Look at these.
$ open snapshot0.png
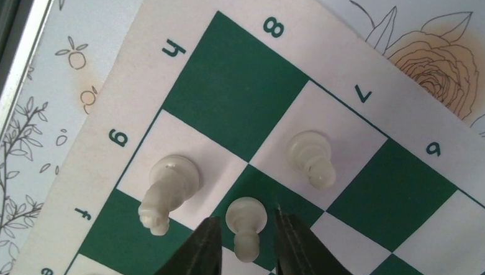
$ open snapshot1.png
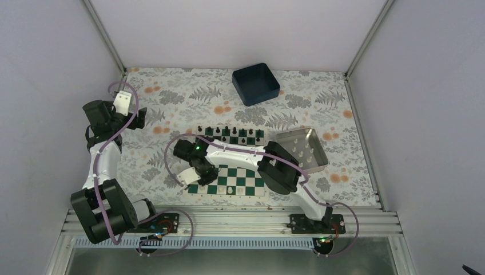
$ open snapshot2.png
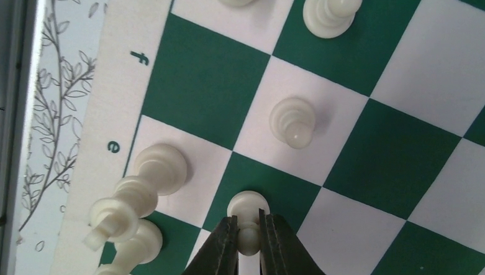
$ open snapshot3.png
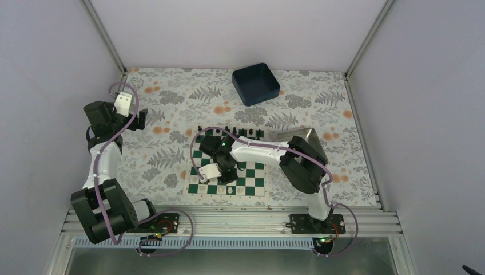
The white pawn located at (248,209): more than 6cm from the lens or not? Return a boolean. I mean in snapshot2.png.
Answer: true
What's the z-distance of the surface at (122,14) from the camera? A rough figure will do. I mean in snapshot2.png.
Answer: approx. 9cm
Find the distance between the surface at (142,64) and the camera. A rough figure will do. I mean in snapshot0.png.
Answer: approx. 9cm
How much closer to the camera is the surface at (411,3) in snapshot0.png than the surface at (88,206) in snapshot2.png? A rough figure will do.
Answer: 3cm
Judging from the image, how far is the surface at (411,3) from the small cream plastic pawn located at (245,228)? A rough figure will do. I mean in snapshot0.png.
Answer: approx. 9cm
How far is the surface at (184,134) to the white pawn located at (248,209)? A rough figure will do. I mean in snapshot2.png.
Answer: approx. 4cm
